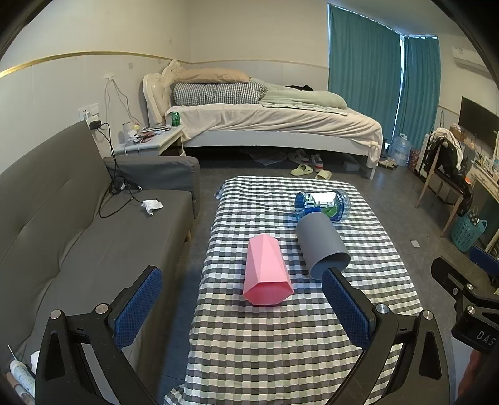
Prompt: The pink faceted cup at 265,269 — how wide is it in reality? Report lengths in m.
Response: about 0.058 m

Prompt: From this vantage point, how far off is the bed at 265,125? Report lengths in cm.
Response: about 146.1 cm

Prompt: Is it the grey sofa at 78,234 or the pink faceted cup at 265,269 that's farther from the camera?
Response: the grey sofa

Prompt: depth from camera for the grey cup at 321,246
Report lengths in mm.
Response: about 270 mm

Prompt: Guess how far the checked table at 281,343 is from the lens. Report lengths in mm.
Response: about 213 mm

